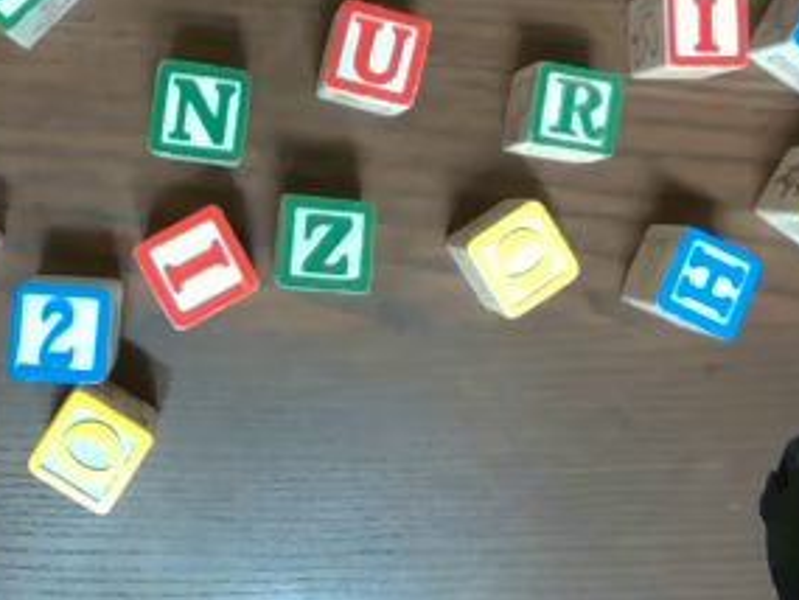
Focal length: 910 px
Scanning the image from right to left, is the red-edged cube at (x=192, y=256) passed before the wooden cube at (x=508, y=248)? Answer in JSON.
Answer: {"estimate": "no"}
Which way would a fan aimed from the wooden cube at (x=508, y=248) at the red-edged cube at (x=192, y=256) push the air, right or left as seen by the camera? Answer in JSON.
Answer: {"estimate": "left"}
